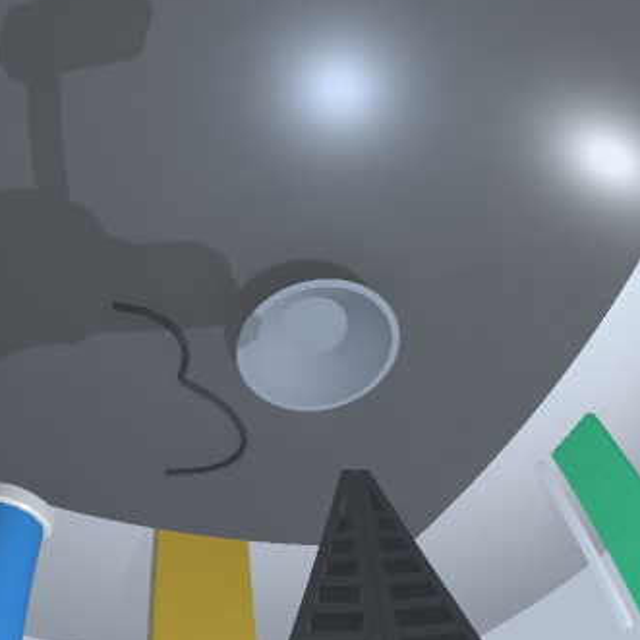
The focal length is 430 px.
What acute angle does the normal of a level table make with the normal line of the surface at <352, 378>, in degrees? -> 52
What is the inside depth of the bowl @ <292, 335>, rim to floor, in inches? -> 1.1
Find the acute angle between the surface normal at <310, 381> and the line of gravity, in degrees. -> 49
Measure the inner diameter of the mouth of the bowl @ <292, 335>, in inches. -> 3.7
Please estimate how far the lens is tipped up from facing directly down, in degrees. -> 35
